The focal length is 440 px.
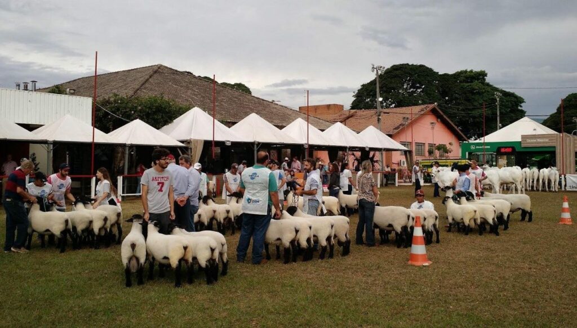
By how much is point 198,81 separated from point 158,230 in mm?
27339

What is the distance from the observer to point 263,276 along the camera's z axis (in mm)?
6707

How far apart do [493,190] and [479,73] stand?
127ft

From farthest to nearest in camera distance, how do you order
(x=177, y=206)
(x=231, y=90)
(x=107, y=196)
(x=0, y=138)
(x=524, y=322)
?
(x=231, y=90) > (x=0, y=138) > (x=107, y=196) > (x=177, y=206) > (x=524, y=322)

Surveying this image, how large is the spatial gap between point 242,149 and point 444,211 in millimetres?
15882

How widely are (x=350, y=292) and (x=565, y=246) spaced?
5658 millimetres

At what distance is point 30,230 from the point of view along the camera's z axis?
842 centimetres

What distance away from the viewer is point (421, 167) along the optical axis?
31.0 meters

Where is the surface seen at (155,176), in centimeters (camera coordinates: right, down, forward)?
(-199, 19, 664)

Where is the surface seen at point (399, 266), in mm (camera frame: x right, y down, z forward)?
(1827, 1701, 7340)

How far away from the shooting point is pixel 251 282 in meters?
6.36

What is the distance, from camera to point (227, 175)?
12.8 meters

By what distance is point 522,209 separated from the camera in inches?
495

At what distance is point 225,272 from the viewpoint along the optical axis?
6660 mm

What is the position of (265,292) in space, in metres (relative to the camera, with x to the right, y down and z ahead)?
(-0.31, 1.70, 5.89)

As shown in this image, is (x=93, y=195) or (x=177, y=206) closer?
(x=177, y=206)

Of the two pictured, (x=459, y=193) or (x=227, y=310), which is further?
(x=459, y=193)

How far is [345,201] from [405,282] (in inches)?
291

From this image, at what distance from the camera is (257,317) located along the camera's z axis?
496cm

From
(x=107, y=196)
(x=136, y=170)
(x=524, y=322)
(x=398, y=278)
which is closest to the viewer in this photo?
(x=524, y=322)

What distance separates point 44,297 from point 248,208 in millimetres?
3104

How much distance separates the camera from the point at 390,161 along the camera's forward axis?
40.9 meters
